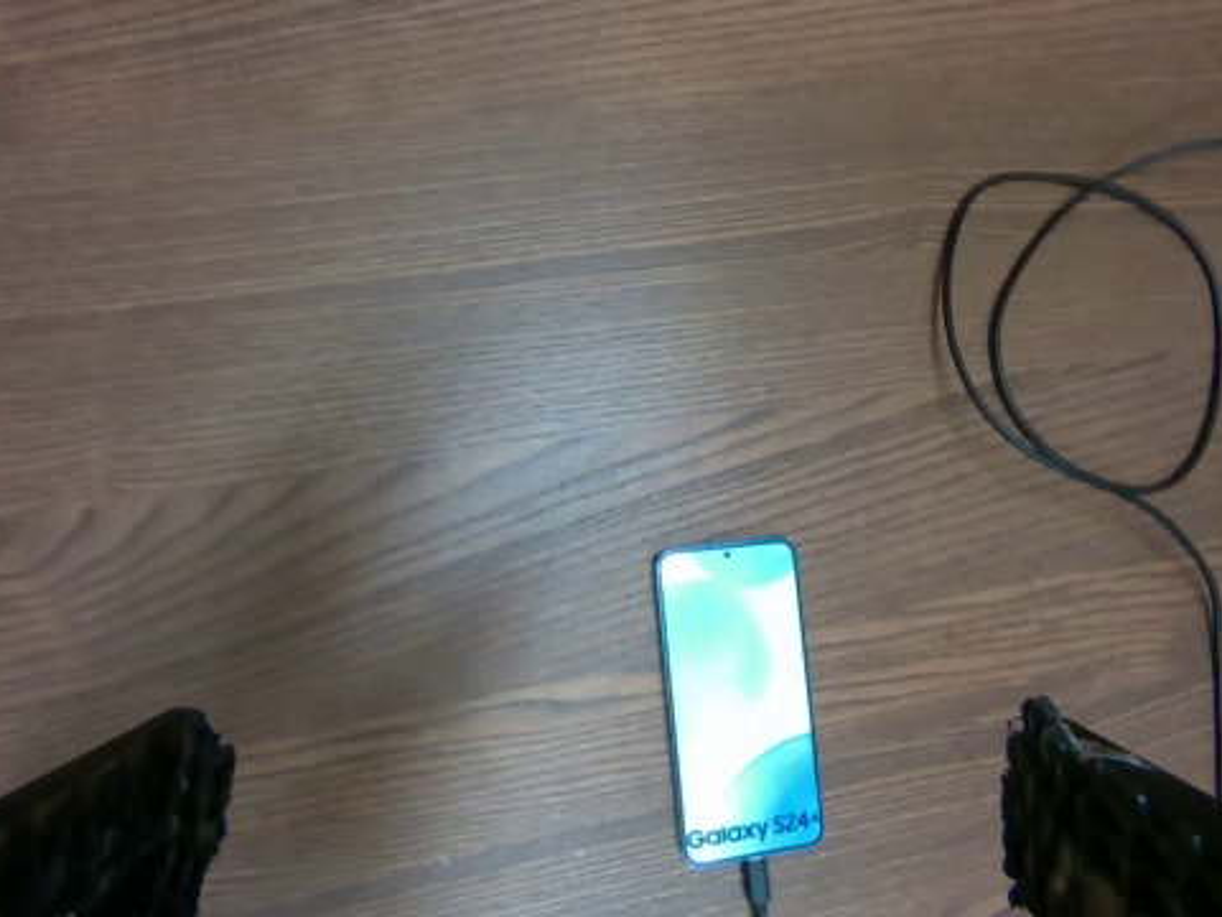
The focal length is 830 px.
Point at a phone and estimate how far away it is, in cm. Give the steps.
Location: (726, 584)
Edges: (723, 543), (754, 855)
Apparent size = sqrt((754 - 723)^2 + (855 - 543)^2) = 314 px
Real size ≈ 15.7 cm
Depth = focal length * real size / apparent size = 830 * 15.7 / 314 = 41.5 cm
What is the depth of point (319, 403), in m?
0.399
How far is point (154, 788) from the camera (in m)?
0.082
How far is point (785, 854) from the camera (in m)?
0.428
